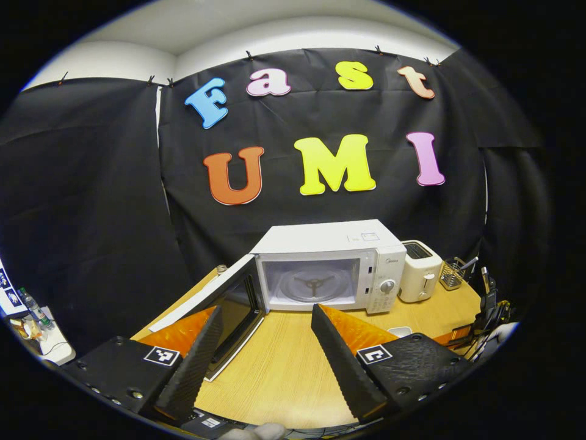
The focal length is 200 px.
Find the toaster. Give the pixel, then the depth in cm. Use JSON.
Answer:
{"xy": [419, 278], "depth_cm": 45.1}

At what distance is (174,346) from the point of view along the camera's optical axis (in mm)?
69

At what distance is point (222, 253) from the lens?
36.07 inches

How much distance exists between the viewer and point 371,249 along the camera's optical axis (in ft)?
1.424

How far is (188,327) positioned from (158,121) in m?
1.176

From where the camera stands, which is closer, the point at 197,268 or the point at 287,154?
the point at 287,154

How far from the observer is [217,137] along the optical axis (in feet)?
2.682

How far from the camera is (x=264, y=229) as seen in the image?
881 mm

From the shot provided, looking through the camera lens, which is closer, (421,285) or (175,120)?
(421,285)

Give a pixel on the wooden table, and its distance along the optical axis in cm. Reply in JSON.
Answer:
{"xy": [278, 366], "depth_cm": 32.1}

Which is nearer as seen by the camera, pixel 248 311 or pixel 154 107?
pixel 248 311

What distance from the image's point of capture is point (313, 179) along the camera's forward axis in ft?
2.757

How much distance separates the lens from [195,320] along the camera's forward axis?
10.3 cm

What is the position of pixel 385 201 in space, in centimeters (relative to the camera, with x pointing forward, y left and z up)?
(81.0, -41.9, 9.2)

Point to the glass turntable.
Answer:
[312,285]

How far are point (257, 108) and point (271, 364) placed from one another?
1086mm

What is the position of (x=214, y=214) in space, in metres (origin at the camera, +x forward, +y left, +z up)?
(0.877, 0.372, 0.033)

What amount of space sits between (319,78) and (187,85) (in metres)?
0.726

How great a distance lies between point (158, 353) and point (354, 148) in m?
0.925

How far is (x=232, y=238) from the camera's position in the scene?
35.13 inches
